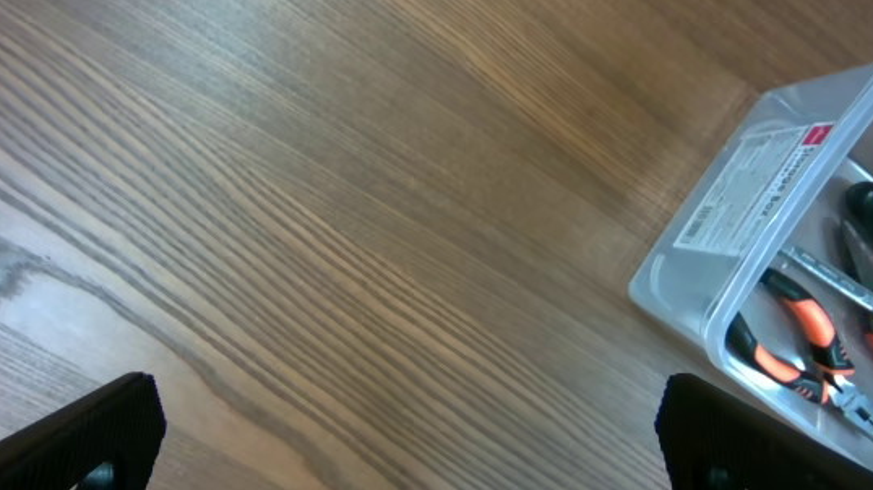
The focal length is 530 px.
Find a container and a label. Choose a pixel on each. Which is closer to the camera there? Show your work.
Container: at (833, 130), depth ~ 23.3 cm
Label: at (743, 200), depth ~ 26.6 cm
Depths: 23.3 < 26.6
Closer: container
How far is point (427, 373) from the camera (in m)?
0.32
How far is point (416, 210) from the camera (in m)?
0.31
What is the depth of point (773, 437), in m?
0.07
